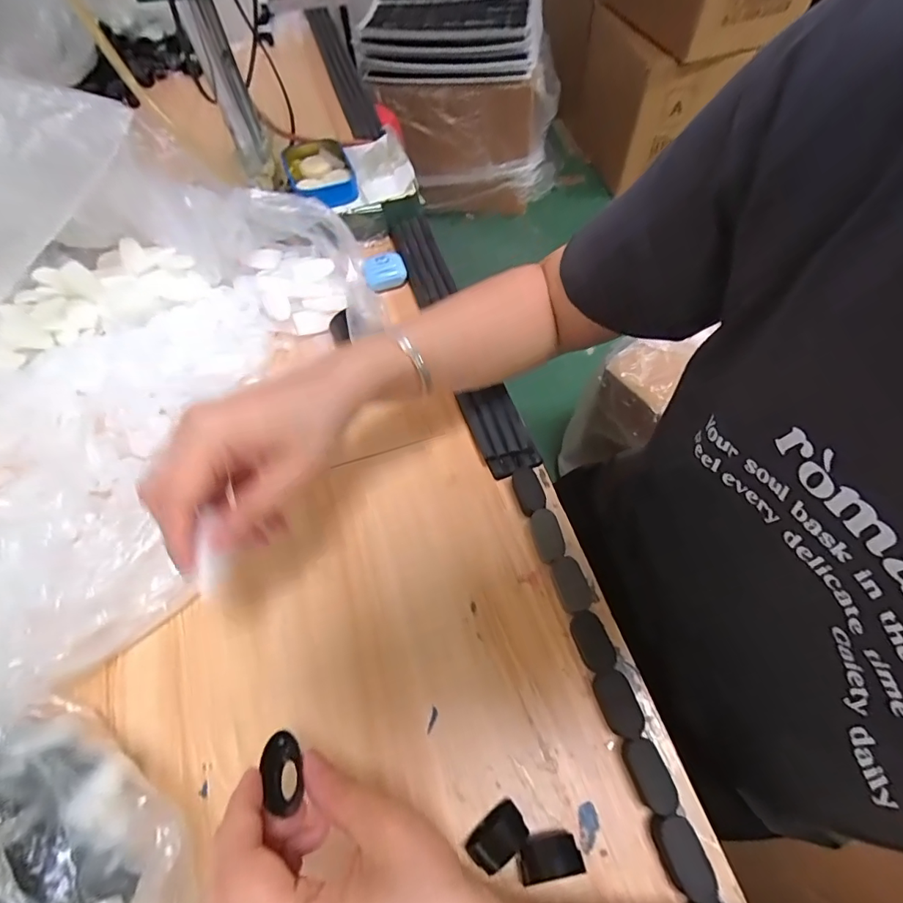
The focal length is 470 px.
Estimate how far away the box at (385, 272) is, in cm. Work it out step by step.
Opposite edges: (365, 279), (405, 265)
Actual size ~ 4.4 cm
Apparent size = sqrt((405 - 365)**2 + (279 - 265)**2) = 42 px
Depth = focal length * actual size / apparent size = 470 * 4.4 / 42 = 49.2 cm
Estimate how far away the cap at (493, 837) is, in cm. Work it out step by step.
Opposite edges: (521, 814), (473, 862)
Actual size ~ 3.8 cm
Apparent size = sqrt((521 - 473)**2 + (862 - 814)**2) = 68 px
Depth = focal length * actual size / apparent size = 470 * 3.8 / 68 = 26.3 cm
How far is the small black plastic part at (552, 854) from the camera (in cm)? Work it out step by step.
Opposite edges: (518, 866), (581, 851)
Actual size ~ 3.5 cm
Apparent size = sqrt((581 - 518)**2 + (866 - 851)**2) = 65 px
Depth = focal length * actual size / apparent size = 470 * 3.5 / 65 = 25.3 cm
